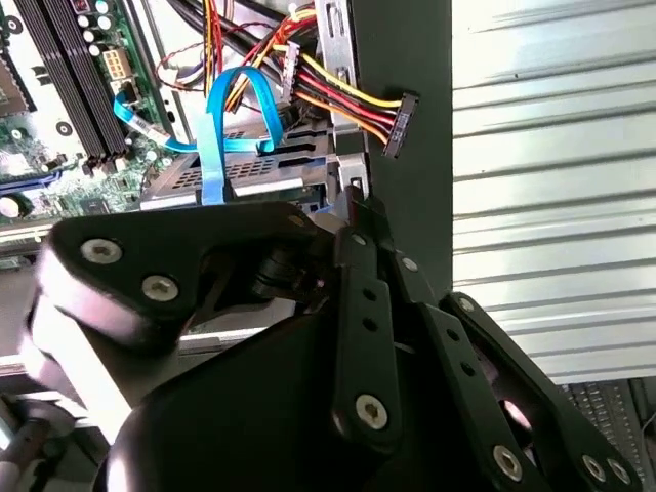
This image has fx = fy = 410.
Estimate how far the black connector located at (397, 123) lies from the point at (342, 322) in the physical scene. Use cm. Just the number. 10
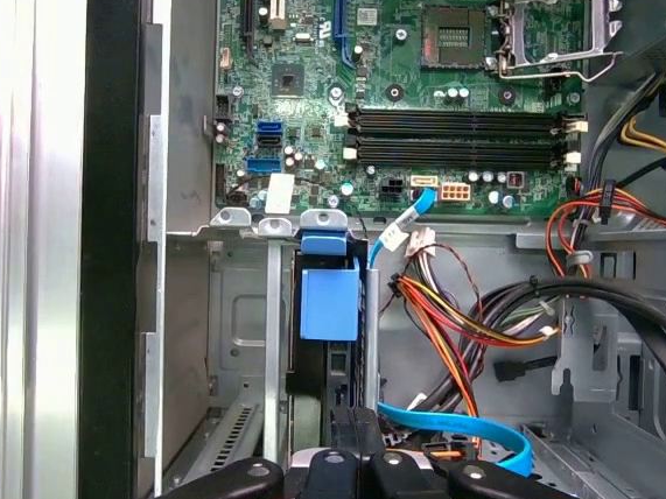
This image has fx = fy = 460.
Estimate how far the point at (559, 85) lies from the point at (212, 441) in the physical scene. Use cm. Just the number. 31
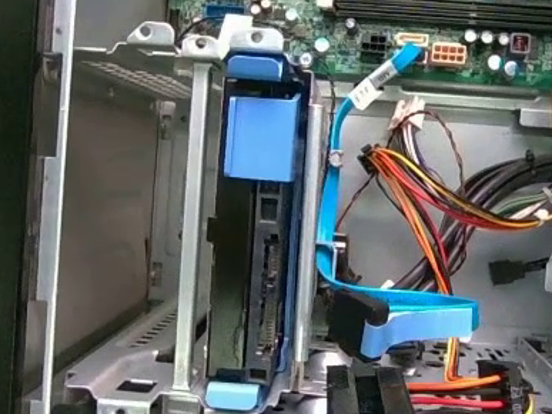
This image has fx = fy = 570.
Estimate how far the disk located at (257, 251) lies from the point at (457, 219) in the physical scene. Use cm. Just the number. 11
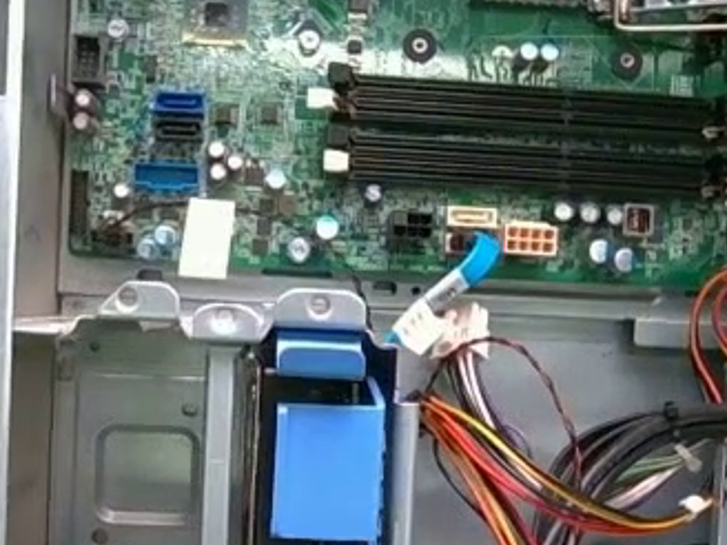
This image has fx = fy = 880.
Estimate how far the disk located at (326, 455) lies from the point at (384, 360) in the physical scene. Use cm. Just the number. 2
